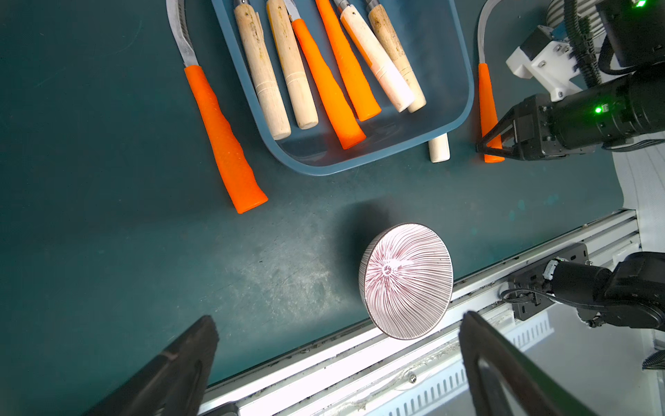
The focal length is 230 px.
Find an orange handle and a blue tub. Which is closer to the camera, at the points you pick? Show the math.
Orange handle: pixel (248, 197), depth ~ 23.2 cm
Blue tub: pixel (426, 22), depth ~ 27.5 cm
Compare the depths: 23.2 < 27.5
Answer: orange handle
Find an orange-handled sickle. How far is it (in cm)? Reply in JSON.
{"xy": [356, 84], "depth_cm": 27.1}
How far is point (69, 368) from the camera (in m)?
0.199
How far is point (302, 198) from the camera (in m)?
0.268
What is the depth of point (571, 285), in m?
0.344
